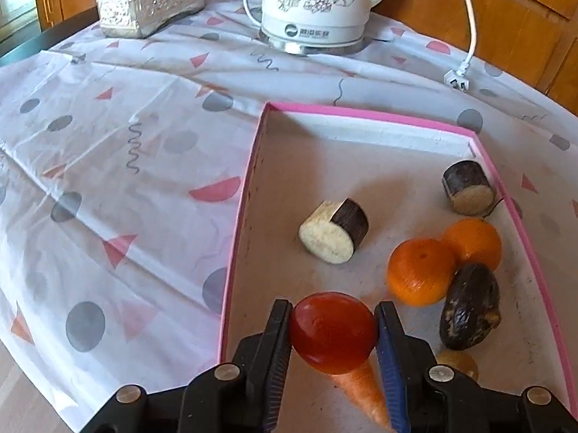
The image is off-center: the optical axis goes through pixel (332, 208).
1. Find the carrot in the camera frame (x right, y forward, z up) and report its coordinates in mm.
(13, 138, -74)
